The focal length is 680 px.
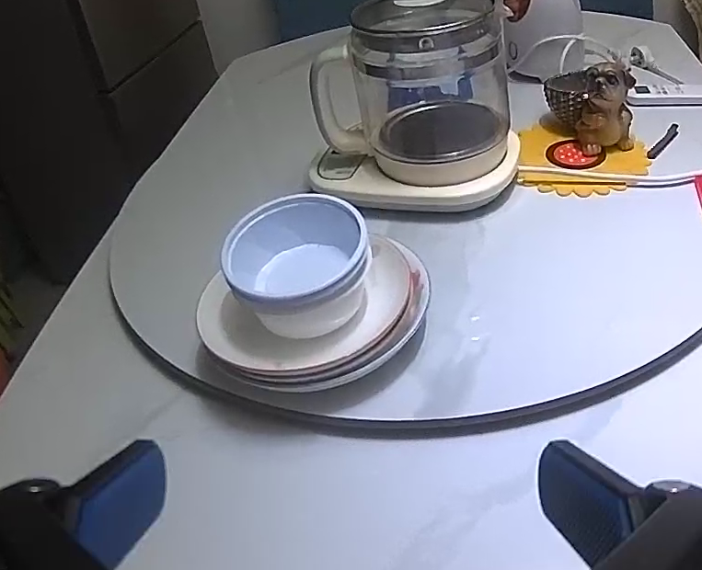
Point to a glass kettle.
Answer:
(429, 85)

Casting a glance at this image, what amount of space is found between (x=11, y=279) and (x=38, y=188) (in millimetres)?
454

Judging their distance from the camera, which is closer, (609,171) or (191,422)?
(191,422)

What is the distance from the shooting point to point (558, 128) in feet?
2.662

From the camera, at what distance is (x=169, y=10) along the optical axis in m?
1.835

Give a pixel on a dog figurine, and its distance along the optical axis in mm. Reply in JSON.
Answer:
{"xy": [604, 106], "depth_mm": 710}

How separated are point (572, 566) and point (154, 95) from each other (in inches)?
67.76

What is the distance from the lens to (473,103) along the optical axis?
64.4 cm

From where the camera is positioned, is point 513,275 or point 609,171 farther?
point 609,171

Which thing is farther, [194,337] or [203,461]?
[194,337]

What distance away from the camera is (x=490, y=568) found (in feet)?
1.378

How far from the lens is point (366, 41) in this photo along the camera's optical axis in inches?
24.67

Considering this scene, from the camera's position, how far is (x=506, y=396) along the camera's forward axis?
50.9cm

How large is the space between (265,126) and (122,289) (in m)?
0.393

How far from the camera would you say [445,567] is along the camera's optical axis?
42.7cm

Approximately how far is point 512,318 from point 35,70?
1.546m

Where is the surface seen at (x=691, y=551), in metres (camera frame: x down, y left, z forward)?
(0.033, -0.042, 0.072)

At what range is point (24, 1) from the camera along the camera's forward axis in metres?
1.491

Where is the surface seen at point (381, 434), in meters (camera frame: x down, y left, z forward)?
(0.117, -0.024, 0.527)
